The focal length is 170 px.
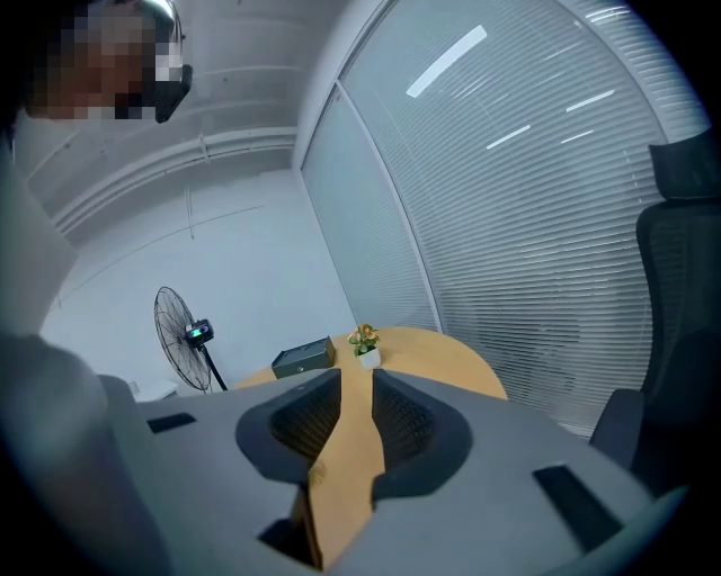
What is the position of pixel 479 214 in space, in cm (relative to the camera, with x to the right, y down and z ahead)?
(48.4, -28.4, 57.5)

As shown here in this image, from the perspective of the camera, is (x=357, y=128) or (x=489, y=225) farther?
(x=357, y=128)

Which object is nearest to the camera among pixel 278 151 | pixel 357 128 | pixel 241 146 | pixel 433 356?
pixel 433 356

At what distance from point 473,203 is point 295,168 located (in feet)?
7.104

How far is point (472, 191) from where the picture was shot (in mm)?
562

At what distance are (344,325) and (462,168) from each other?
177.3 centimetres

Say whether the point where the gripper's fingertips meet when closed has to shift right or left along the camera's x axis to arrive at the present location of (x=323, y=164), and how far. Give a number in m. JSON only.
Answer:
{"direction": "left", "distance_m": 0.318}

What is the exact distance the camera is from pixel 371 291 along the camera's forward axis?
1441mm

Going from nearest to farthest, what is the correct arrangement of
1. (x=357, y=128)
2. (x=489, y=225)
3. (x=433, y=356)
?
(x=433, y=356), (x=489, y=225), (x=357, y=128)

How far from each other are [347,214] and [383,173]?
1.699ft

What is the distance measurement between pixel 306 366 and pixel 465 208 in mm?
908

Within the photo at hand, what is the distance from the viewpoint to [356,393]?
1.368 feet

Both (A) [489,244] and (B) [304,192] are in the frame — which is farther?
(B) [304,192]

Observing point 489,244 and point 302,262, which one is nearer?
point 489,244

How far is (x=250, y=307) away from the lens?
1626 mm

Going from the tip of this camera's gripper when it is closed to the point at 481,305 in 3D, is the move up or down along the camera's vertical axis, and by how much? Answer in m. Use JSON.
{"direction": "down", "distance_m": 0.044}

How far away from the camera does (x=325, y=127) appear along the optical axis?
1153 mm

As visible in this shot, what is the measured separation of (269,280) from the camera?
1.727 metres

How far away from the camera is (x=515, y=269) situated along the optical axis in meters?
0.519

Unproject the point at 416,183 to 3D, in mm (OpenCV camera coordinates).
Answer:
(286, -505, 759)

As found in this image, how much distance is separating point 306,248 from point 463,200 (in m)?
1.661

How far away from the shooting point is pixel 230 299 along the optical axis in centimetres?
155.6

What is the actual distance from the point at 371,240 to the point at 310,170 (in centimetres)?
118.4

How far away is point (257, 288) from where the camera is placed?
1.671 m

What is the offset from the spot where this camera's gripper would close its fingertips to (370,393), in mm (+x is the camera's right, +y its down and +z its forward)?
(36, 233, 296)

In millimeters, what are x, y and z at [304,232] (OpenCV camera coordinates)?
(-641, -618, 1918)

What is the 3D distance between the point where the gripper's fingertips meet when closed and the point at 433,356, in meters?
0.454
